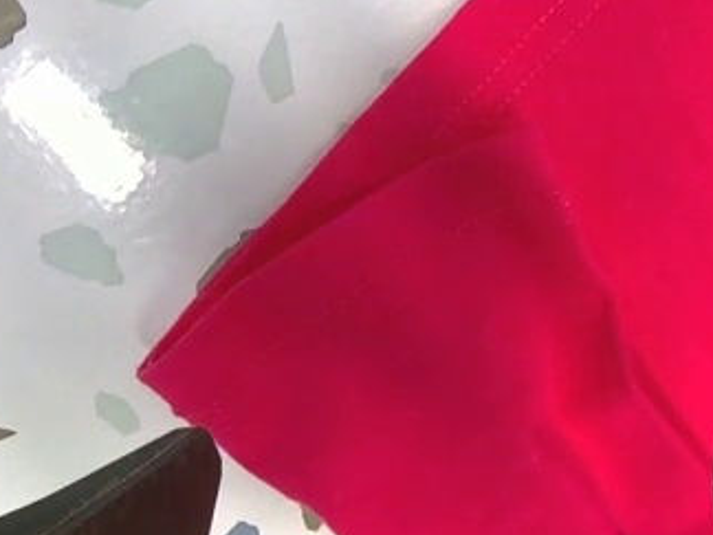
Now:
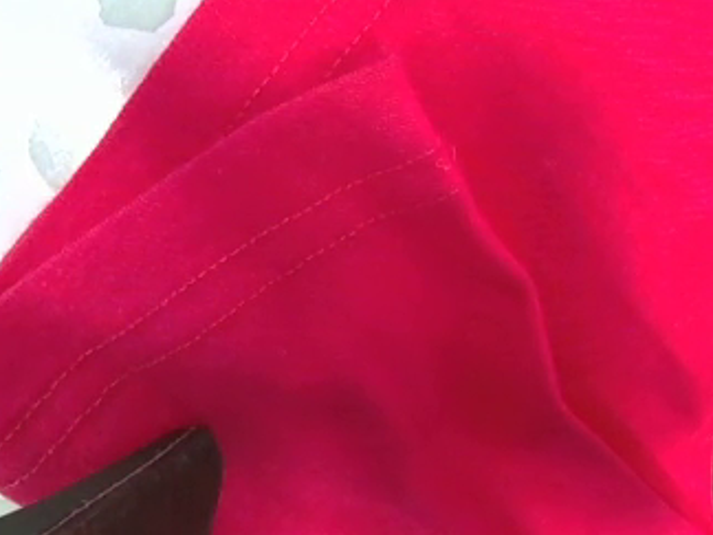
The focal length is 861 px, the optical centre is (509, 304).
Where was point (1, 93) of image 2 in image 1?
[246, 22]
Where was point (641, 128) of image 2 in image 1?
out of view
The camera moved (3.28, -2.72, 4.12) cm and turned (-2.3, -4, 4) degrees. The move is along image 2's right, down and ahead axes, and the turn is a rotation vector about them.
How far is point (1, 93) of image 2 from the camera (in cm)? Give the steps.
Same point in image 1: (246, 22)
Lens distortion: too large to triangulate
Depth by eye ≈ 12.9 cm
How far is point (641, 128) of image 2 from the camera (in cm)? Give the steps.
Same point in image 1: out of view, so can't triangulate
Depth by eye ≈ 14.4 cm
